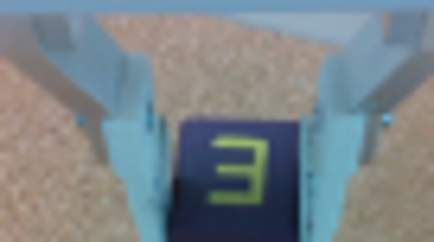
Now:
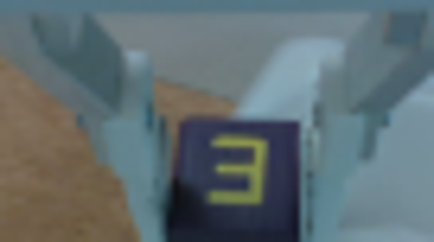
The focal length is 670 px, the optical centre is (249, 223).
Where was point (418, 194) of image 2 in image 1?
out of view
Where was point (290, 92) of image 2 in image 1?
out of view
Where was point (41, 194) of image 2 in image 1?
out of view
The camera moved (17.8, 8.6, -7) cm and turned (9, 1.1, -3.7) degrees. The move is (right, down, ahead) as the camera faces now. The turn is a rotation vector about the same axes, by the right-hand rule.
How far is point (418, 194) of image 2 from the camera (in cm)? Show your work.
In image 1: out of view, so can't triangulate
Depth ≈ 38.5 cm
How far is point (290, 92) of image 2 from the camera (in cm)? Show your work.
In image 1: out of view, so can't triangulate
Depth ≈ 33.8 cm
